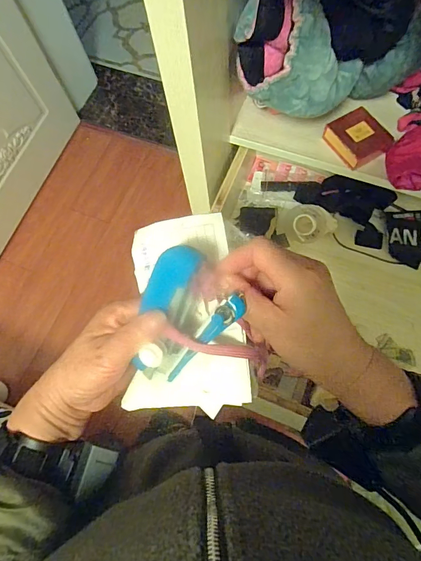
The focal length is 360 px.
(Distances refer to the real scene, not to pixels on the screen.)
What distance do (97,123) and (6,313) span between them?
920 millimetres

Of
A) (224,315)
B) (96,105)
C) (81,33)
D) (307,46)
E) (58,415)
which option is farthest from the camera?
(81,33)

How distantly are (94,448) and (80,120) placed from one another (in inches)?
66.48

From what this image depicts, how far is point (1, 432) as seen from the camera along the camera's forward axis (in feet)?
0.95

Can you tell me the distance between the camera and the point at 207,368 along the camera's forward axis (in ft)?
0.93

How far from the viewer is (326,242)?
655 millimetres

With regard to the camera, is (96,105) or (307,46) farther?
(96,105)

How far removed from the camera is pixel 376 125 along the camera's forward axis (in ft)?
1.76

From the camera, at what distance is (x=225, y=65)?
0.45 meters

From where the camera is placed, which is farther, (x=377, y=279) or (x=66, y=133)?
(x=66, y=133)

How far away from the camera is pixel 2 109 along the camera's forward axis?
4.071 ft

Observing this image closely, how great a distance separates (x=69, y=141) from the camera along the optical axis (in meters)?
1.62

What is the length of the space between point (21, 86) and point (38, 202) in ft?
1.46

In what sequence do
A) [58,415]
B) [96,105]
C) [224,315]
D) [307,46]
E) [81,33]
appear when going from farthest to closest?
[81,33] → [96,105] → [307,46] → [58,415] → [224,315]

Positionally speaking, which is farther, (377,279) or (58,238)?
(58,238)

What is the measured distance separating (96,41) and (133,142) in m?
0.75

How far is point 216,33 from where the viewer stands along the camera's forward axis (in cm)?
39.6

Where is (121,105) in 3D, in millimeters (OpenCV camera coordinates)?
(-431, -846, 1705)

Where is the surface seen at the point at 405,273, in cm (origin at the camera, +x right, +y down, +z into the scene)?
(34.1, -1.4, 63.0)

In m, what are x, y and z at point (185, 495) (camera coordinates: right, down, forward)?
(-0.016, 0.133, 0.235)

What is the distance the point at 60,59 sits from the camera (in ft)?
4.92

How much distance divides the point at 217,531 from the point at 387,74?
554mm

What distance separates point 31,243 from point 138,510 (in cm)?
144.6
